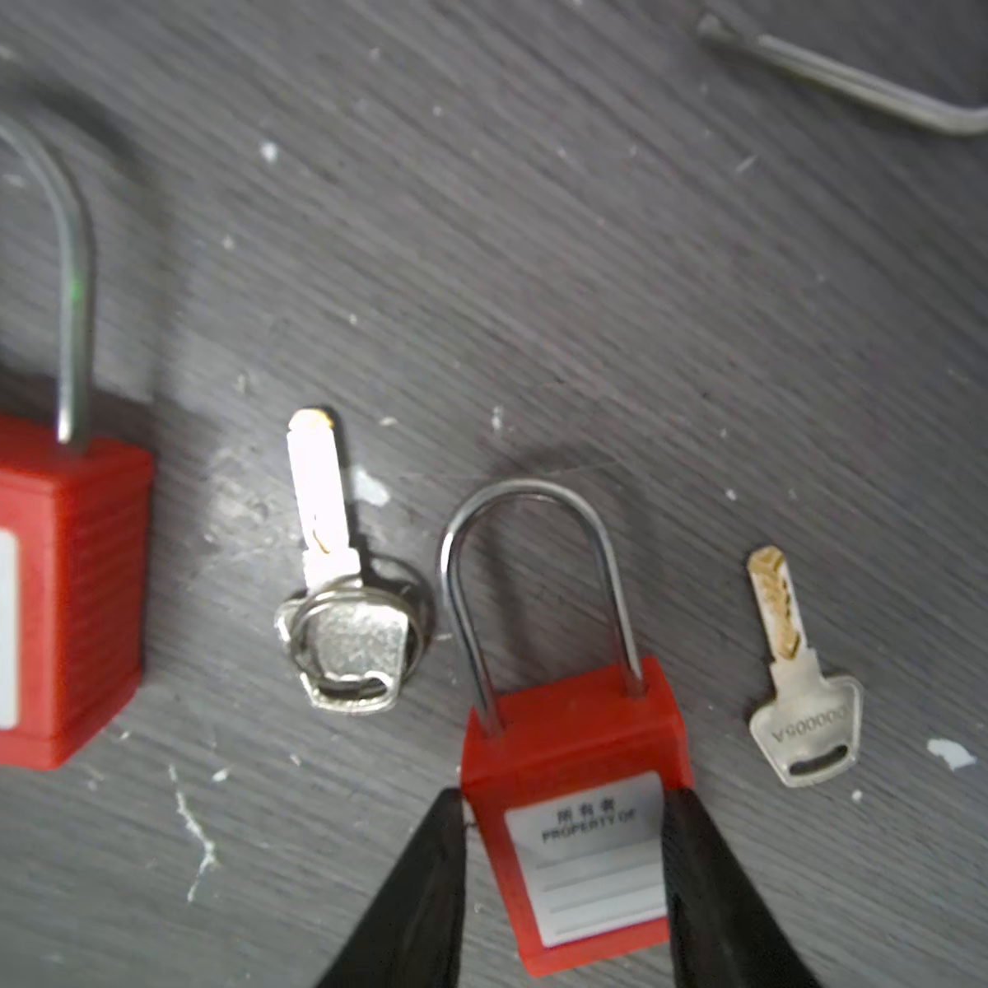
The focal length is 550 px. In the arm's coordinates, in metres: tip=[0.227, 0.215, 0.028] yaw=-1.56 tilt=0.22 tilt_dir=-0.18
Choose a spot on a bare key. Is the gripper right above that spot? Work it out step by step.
Bare key: at (801, 693)
Going straight down, the gripper lands at: (564, 813)
Gap right in the picture ≈ 0.048 m
Gap up in the picture ≈ 0.007 m
Picture right, in the arm's axes = (cos(yaw), sin(yaw)) = (cos(-1.56), sin(-1.56)) = (0.011, -1.000)
Picture up, in the arm's axes = (-sin(yaw), cos(yaw)) = (1.000, 0.011)
Move = gap right · picture right + gap up · picture up = 0.048 · (0.011, -1.000) + 0.007 · (1.000, 0.011) = (0.008, -0.048) m
Target = tip + move = (0.227, 0.215) + (0.008, -0.048) = (0.235, 0.167) m
Length of the move = √(0.008² + (-0.048)²) = 0.049 m
Lined up (within 0.02 m)? 0.049 ≥ 0.02, so no
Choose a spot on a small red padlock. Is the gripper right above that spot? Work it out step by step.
Small red padlock: at (587, 751)
Going straight down, the gripper lands at: (564, 813)
Gap right in the picture ≈ 0.003 m
Gap up in the picture ≈ 0.012 m
Picture right, in the arm's axes = (cos(yaw), sin(yaw)) = (cos(-1.56), sin(-1.56)) = (0.011, -1.000)
Picture up, in the arm's axes = (-sin(yaw), cos(yaw)) = (1.000, 0.011)
Move = gap right · picture right + gap up · picture up = 0.003 · (0.011, -1.000) + 0.012 · (1.000, 0.011) = (0.012, -0.003) m
Target = tip + move = (0.227, 0.215) + (0.012, -0.003) = (0.239, 0.212) m
Length of the move = √(0.012² + (-0.003)²) = 0.012 m
Lined up (within 0.02 m)? 0.012 < 0.02, so yes
